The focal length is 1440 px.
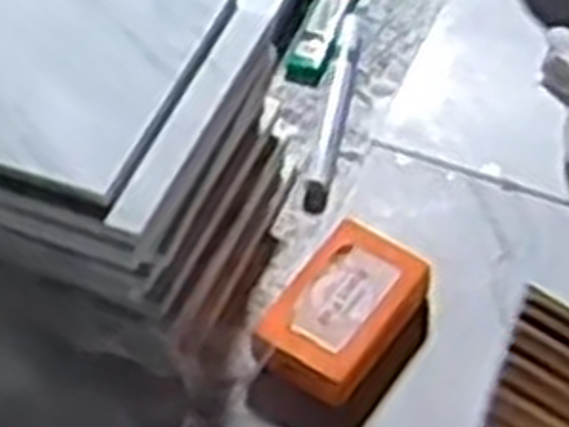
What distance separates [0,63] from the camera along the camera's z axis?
0.718m

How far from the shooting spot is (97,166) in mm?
675

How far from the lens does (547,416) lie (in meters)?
0.473

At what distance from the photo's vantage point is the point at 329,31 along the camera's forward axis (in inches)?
37.00

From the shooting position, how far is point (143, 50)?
721 mm

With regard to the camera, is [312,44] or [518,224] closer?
[518,224]

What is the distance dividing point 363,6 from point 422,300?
0.245 m

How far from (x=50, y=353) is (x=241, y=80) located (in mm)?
167

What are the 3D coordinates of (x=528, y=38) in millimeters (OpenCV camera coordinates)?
(159, -114, 924)

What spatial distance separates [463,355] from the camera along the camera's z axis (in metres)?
0.785

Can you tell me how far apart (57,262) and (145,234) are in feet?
0.292

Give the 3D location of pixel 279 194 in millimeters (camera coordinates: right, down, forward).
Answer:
(-3, -11, 862)

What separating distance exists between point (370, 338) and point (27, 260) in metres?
0.183

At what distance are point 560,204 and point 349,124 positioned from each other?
0.475 feet

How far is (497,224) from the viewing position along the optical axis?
0.840 meters

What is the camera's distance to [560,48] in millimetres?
894

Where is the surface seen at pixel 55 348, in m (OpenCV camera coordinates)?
(-0.115, 0.068, 0.749)

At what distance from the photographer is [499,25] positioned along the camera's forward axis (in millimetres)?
939

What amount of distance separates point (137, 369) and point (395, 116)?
0.253 meters
